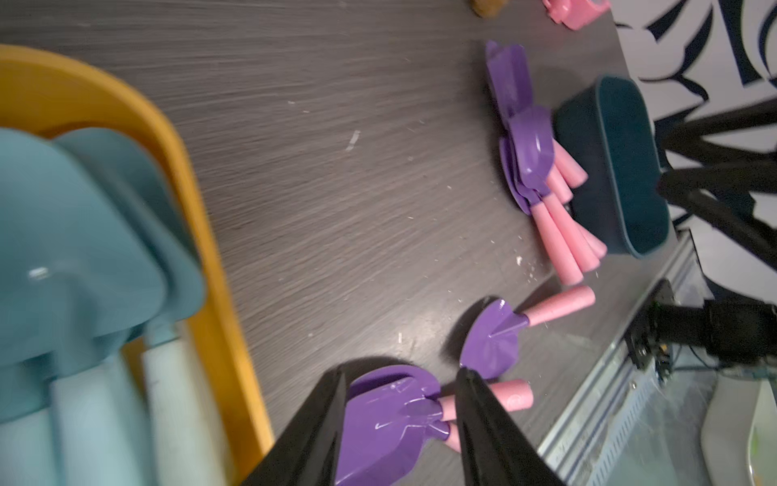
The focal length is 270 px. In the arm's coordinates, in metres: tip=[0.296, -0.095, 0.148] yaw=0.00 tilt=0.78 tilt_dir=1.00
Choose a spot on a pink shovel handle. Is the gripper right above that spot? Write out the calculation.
Pink shovel handle: pixel (578, 297)
Going straight down, the gripper lands at: (395, 387)
Gap right in the image: about 0.311 m
Gap up in the image: about 0.015 m
Image right, in the arm's axes = (cos(yaw), sin(yaw)) = (cos(0.00), sin(0.00)) = (1.000, 0.000)
Image up, in the arm's axes = (-sin(yaw), cos(yaw)) = (0.000, 1.000)
Move = gap right * image right + gap up * image up = 0.311 * (1.000, 0.000) + 0.015 * (0.000, 1.000) = (0.311, 0.015) m
Target = tip + move = (0.296, -0.095) + (0.311, 0.015) = (0.607, -0.080) m
Distance to move = sqrt(0.311^2 + 0.015^2) = 0.311 m
Lined up (within 0.02 m)? 0.311 >= 0.02, so no
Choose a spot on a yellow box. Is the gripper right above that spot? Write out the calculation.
Yellow box: pixel (85, 93)
Going straight down, the gripper lands at: (395, 387)
Gap right in the image: about -0.117 m
Gap up in the image: about 0.111 m
Image right, in the arm's axes = (cos(yaw), sin(yaw)) = (cos(0.00), sin(0.00)) = (1.000, 0.000)
Image up, in the arm's axes = (-sin(yaw), cos(yaw)) = (0.000, 1.000)
Move = gap right * image right + gap up * image up = -0.117 * (1.000, 0.000) + 0.111 * (0.000, 1.000) = (-0.117, 0.111) m
Target = tip + move = (0.296, -0.095) + (-0.117, 0.111) = (0.179, 0.016) m
Distance to move = sqrt((-0.117)^2 + 0.111^2) = 0.161 m
Lined up (within 0.02 m)? 0.161 >= 0.02, so no
